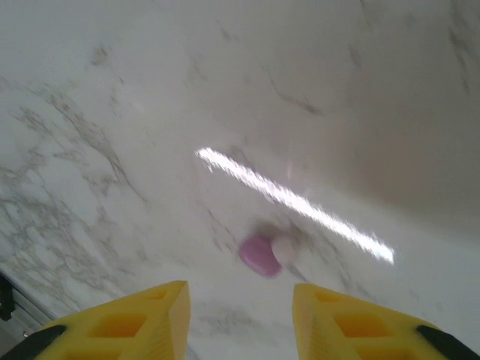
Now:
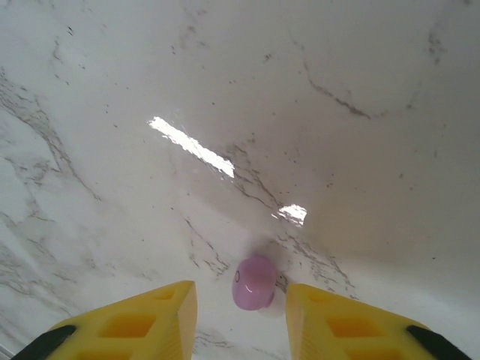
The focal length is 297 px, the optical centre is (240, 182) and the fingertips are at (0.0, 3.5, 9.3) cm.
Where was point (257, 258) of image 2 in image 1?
[265, 239]
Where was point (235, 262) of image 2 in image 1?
[248, 243]
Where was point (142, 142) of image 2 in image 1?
[172, 154]
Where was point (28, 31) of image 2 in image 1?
[96, 85]
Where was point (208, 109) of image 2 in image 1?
[213, 123]
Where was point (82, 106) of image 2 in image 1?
[131, 132]
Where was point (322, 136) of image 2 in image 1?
[293, 131]
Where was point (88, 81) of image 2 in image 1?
[134, 113]
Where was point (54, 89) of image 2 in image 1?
[113, 122]
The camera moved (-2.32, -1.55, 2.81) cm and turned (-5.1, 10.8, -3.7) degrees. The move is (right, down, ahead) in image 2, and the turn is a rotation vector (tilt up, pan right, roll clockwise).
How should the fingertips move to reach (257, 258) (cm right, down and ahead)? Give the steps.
Same point in image 1: (265, 239)
Lens distortion: small
Without the rotation = (265, 239) rotated by (5.1, -10.8, 3.7) degrees = (206, 212)
Disparity in x = 206 - 257 = -51 px
Pixels from centre = 206 - 240 = -34 px
Depth = (focal length * move right - pixels from centre * move ahead) / disparity = (297 * (-2.32) - (-34) * 2.81) / (-51) = (-689.04 - (-95.54)) / (-51) = -593.5 / (-51) = 11.6 cm
Right of the camera = (x - centre x) * depth / focal length = (257 - 240) * 11.6 / 297 = 0.7 cm
Down from the camera = (y - centre y) * depth / focal length = (258 - 182) * 11.6 / 297 = 3.0 cm
Offset = (right, down, depth) - fingertips = (0.7, 3.0, 11.6) - (0.0, 3.5, 9.3) = (0.7, -0.5, 2.3) cm
Is that point where the fingertips would close? no
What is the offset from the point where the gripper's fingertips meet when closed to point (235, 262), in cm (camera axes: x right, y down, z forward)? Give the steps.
Same point in image 1: (248, 243)
Lens distortion: small
Without the rotation = (248, 243) rotated by (5.1, -10.8, 3.7) degrees = (189, 215)
Disparity in y = 215 - 262 = -47 px
Pixels from centre = 215 - 182 = 33 px
Depth = (focal length * move down - pixels from centre * move ahead) / disparity = (297 * (-1.55) - 33 * 2.81) / (-47) = (-460.35 - 92.73) / (-47) = -553.08 / (-47) = 11.8 cm
Right of the camera = (x - centre x) * depth / focal length = (235 - 240) * 11.8 / 297 = -0.2 cm
Down from the camera = (y - centre y) * depth / focal length = (262 - 182) * 11.8 / 297 = 3.2 cm
Offset = (right, down, depth) - fingertips = (-0.2, 3.2, 11.8) - (0.0, 3.5, 9.3) = (-0.2, -0.3, 2.5) cm
Is that point where the fingertips would close? no
